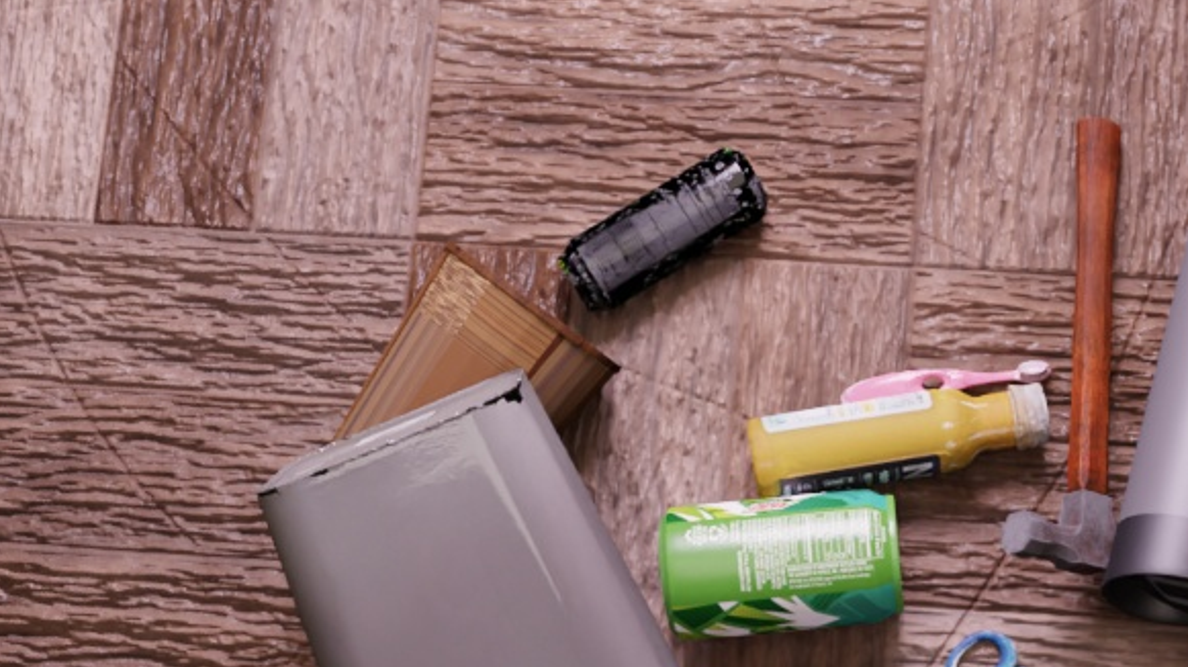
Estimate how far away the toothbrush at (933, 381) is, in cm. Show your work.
Edges: (844, 390), (1051, 369)
Actual span parallel to the image plane: about 13.3 cm
Span in pixels = sqrt((1051 - 844)^2 + (390 - 369)^2) = 208 px
Focal length: about 1880 px
Depth = focal length * actual span / span in pixels = 1880 * 13.3 / 208 = 120.2 cm
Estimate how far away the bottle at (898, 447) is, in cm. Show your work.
Edges: (751, 464), (1050, 415)
Actual span parallel to the image plane: about 19.0 cm
Span in pixels = sqrt((1050 - 751)^2 + (464 - 415)^2) = 303 px
Depth = focal length * actual span / span in pixels = 1880 * 19.0 / 303 = 117.9 cm
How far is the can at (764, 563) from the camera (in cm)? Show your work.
Edges: (659, 575), (900, 553)
Actual span parallel to the image plane: about 14.9 cm
Span in pixels = sqrt((900 - 659)^2 + (575 - 553)^2) = 242 px
Depth = focal length * actual span / span in pixels = 1880 * 14.9 / 242 = 115.8 cm
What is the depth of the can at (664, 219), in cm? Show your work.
Edges: (571, 285), (757, 175)
Actual span parallel to the image plane: about 13.9 cm
Span in pixels = sqrt((757 - 571)^2 + (285 - 175)^2) = 216 px
Depth = focal length * actual span / span in pixels = 1880 * 13.9 / 216 = 121.0 cm
